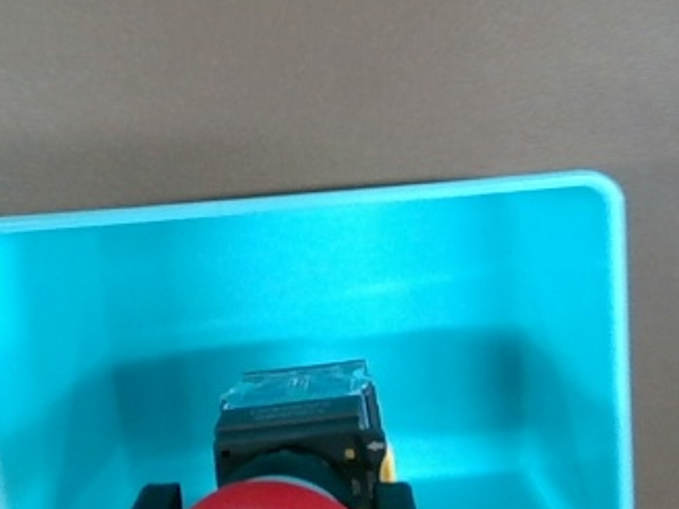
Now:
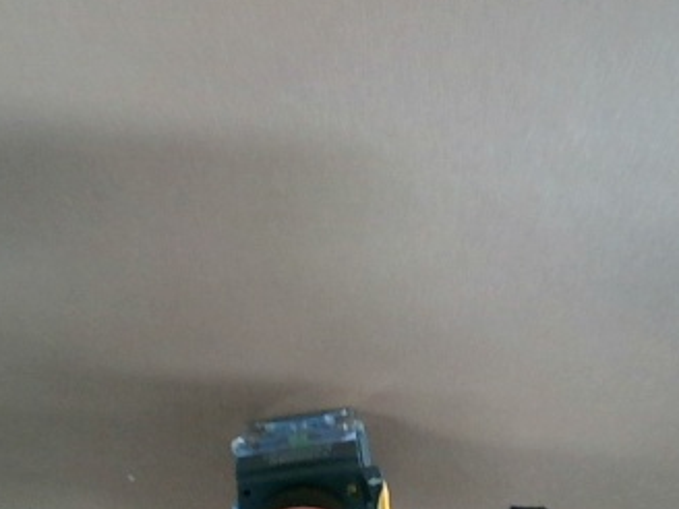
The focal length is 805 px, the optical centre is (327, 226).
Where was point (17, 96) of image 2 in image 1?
out of view
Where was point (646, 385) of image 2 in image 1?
out of view
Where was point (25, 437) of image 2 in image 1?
out of view
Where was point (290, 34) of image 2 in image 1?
out of view
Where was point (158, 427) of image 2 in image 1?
out of view
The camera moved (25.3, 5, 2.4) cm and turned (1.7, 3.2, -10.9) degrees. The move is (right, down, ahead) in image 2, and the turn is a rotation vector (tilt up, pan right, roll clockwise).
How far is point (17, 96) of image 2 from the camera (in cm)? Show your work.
Match in image 1: out of view, so can't triangulate
Depth ~ 22.7 cm
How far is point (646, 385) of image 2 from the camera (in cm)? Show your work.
Match in image 1: out of view, so can't triangulate
Depth ~ 24.2 cm
